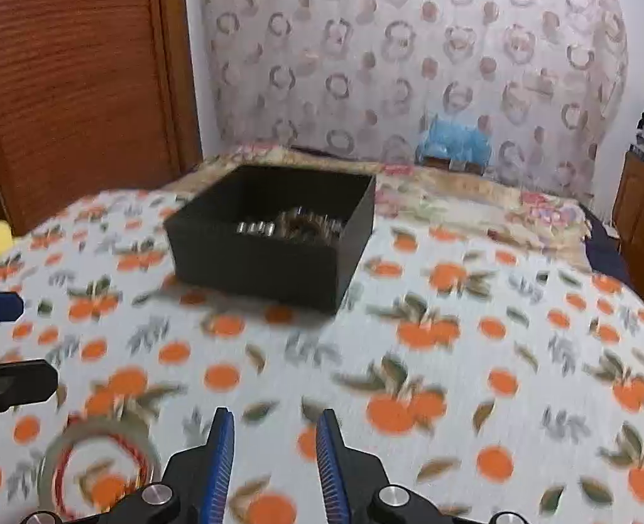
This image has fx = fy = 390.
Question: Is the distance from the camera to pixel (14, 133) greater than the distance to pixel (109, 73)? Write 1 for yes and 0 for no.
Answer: 0

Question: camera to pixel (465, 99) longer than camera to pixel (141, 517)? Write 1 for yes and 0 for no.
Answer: 1

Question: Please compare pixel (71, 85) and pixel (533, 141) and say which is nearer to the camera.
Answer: pixel (71, 85)

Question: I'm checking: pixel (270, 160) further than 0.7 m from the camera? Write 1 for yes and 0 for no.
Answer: 1

